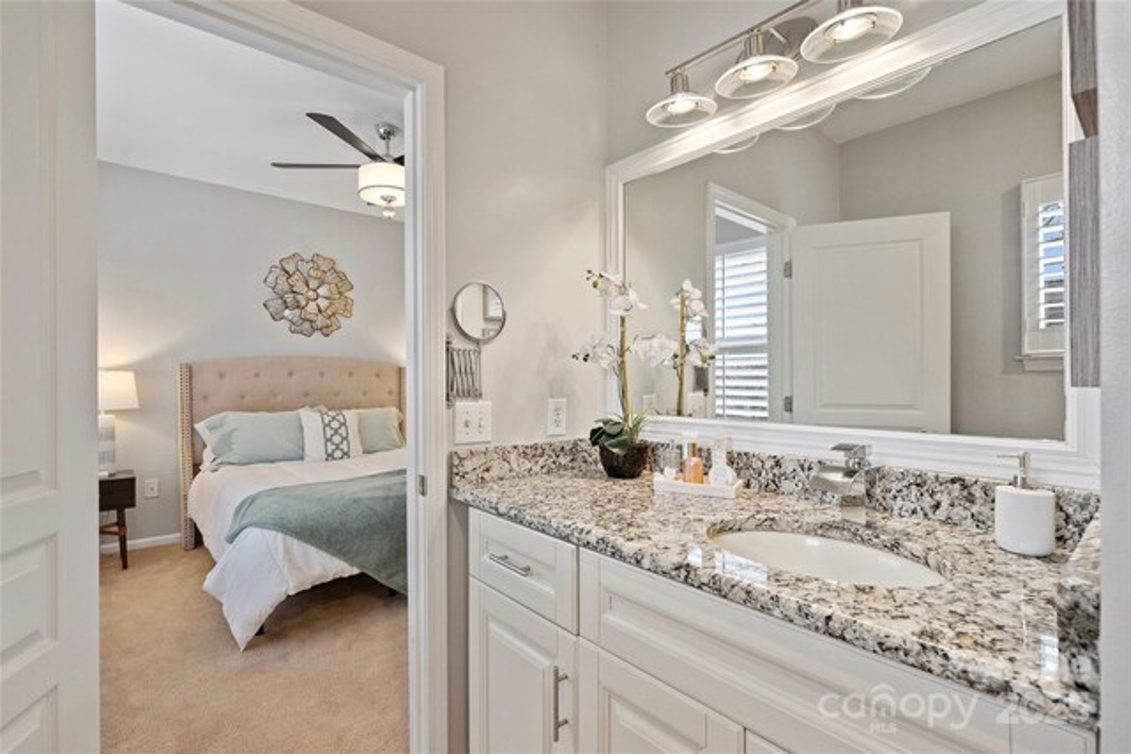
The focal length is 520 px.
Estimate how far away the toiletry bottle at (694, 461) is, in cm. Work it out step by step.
Edge pixels: (693, 439), (693, 483)
True size ≈ 11.9 cm
Apparent size = 483 - 439 = 44 px
Depth = focal length · true size / apparent size = 520 · 11.9 / 44 = 140.6 cm
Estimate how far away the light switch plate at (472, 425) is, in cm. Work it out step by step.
Edge pixels: (472, 400), (472, 444)
True size ≈ 12.6 cm
Apparent size = 444 - 400 = 44 px
Depth = focal length · true size / apparent size = 520 · 12.6 / 44 = 148.9 cm
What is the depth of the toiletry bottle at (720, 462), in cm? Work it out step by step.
Edge pixels: (722, 438), (722, 486)
True size ≈ 12.7 cm
Apparent size = 486 - 438 = 48 px
Depth = focal length · true size / apparent size = 520 · 12.7 / 48 = 137.6 cm
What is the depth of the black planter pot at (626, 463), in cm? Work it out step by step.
Edge pixels: (599, 458), (648, 458)
True size ≈ 15.0 cm
Apparent size = 648 - 599 = 49 px
Depth = focal length · true size / apparent size = 520 · 15.0 / 49 = 159.2 cm
